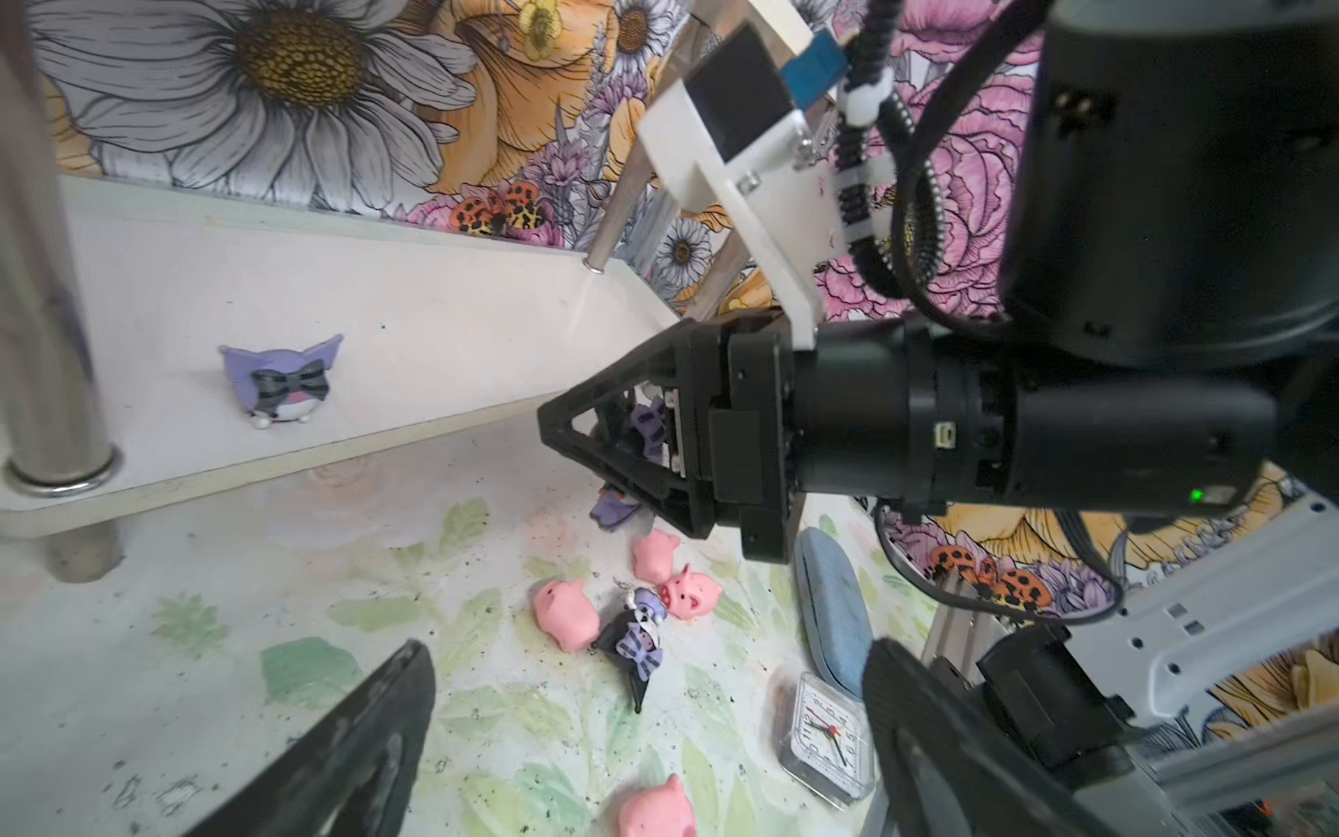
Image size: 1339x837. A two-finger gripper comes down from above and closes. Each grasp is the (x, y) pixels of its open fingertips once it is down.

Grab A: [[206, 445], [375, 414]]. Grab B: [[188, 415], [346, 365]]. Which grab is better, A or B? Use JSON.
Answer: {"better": "B", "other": "slips"}

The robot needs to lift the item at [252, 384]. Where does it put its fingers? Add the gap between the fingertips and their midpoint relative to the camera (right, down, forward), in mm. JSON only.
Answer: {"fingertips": [[218, 375], [331, 430]], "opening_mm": 56, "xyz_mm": [-188, 0, 234]}

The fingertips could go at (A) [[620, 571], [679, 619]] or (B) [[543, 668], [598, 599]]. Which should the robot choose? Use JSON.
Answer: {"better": "B", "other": "slips"}

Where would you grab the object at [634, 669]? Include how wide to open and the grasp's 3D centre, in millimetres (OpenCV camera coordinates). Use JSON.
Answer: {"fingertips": [[575, 674], [629, 582]], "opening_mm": 81, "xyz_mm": [-33, 143, 327]}

